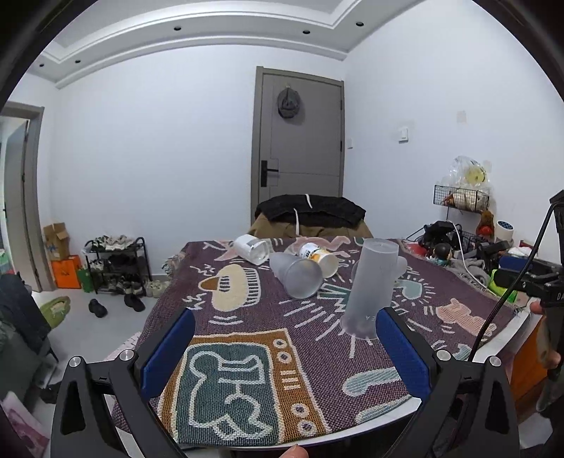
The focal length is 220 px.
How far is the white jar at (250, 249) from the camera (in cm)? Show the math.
Real span ≈ 6.8 cm
Endpoints: (245, 259), (257, 238)
Span in pixels = √((257 − 245)² + (259 − 238)²) = 24 px
Depth = focal length × real span ÷ span in pixels = 220 × 6.8 ÷ 24 = 62.3 cm
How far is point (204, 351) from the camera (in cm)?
27.6
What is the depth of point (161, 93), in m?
1.37
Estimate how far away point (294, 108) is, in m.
1.61
